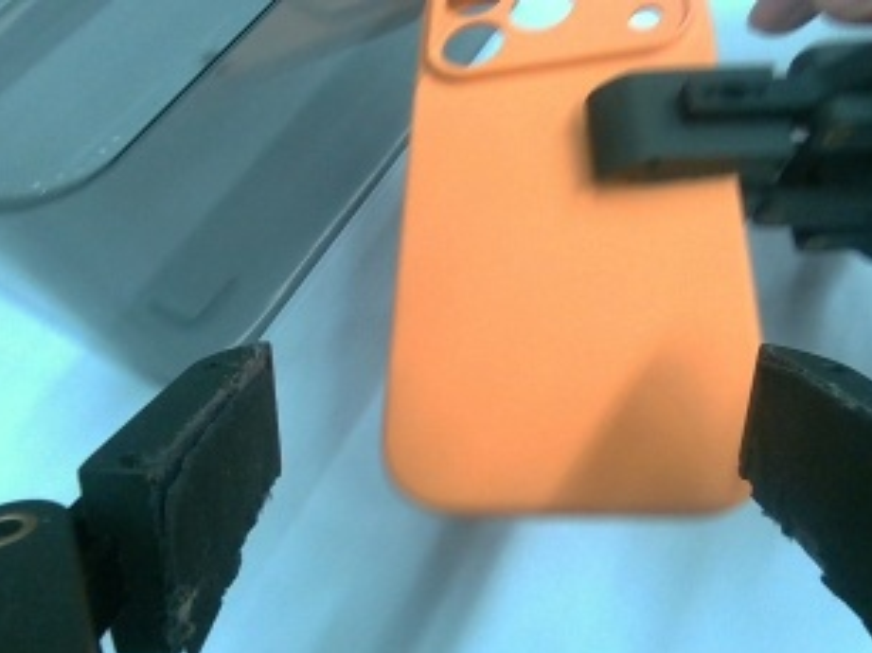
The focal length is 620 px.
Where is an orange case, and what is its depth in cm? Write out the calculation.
Location: (575, 342)
Edge pixels: (401, 256), (745, 256)
Size in pixels = 745 − 401 = 344 px
Actual size ≈ 7.2 cm
Depth = focal length × actual size ÷ size in pixels = 620 × 7.2 ÷ 344 = 13.0 cm
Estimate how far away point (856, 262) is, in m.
0.229
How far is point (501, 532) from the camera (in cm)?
18.3
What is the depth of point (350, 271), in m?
0.209
